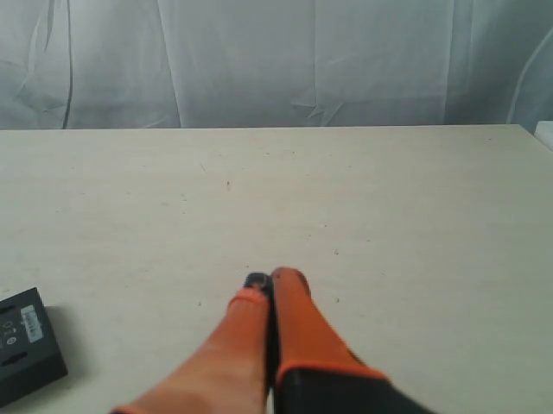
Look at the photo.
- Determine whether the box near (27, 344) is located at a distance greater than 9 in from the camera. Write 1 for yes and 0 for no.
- 1
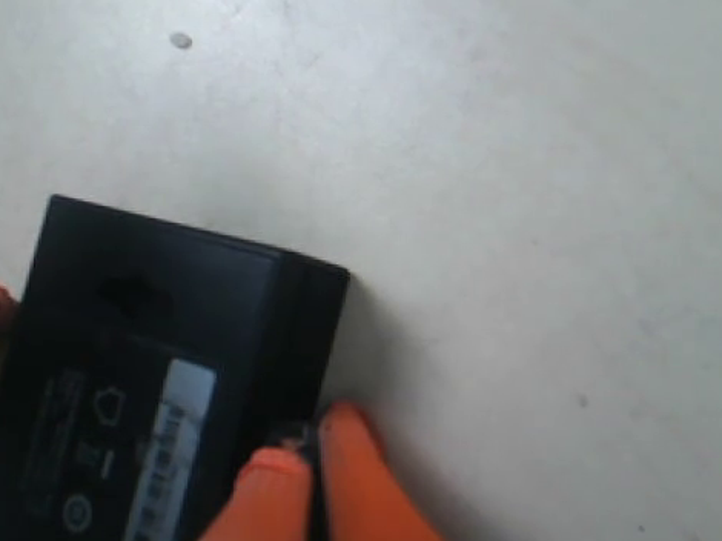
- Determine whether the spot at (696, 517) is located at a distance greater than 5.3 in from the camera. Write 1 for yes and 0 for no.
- 0
